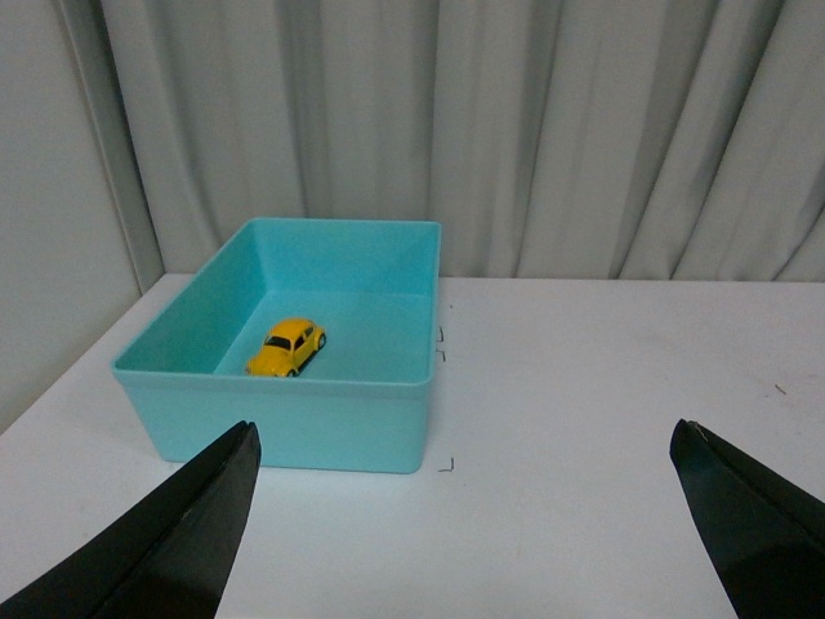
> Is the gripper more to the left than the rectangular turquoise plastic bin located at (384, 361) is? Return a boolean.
false
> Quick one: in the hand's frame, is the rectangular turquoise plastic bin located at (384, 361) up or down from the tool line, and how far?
23.8 centimetres down
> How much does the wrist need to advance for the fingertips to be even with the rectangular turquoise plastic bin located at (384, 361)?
36.2 centimetres
